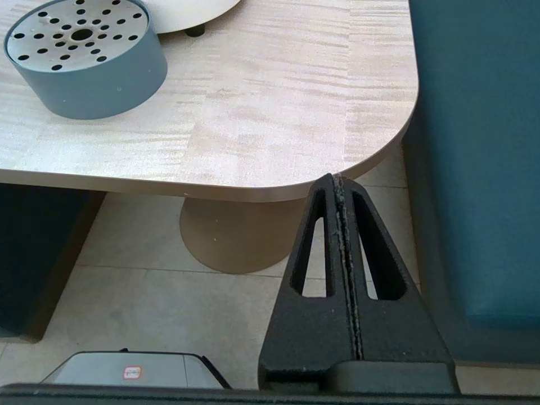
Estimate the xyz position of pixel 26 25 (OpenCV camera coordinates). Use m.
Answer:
(-0.218, -0.160, 0.345)

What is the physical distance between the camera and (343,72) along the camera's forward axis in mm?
339

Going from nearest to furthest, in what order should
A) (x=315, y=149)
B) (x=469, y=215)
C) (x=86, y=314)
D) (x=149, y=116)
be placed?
(x=315, y=149)
(x=149, y=116)
(x=469, y=215)
(x=86, y=314)

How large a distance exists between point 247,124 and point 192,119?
5.0cm

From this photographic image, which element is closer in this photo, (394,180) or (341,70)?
(341,70)

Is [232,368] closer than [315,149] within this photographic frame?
No

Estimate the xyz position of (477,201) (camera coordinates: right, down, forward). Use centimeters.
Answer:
(37.5, -0.3, 62.1)

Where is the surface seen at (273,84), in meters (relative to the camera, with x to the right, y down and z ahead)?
(0.004, -0.112, 0.343)

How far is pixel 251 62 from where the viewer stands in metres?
0.364

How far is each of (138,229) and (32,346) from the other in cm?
38.4

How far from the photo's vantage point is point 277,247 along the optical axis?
1.022 metres

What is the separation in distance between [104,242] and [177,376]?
0.562 m

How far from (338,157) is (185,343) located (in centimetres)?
78.9

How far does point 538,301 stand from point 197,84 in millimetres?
583

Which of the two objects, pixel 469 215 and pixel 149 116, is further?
pixel 469 215

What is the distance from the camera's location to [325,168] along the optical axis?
288mm

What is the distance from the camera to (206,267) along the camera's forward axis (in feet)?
3.357

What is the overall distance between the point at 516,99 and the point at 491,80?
2.73 inches

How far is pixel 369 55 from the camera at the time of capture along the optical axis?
0.345 metres

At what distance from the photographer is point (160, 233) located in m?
1.099

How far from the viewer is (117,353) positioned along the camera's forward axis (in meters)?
0.716

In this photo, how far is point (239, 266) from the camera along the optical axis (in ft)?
3.303

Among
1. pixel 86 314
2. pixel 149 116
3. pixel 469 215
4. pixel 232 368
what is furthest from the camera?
pixel 86 314
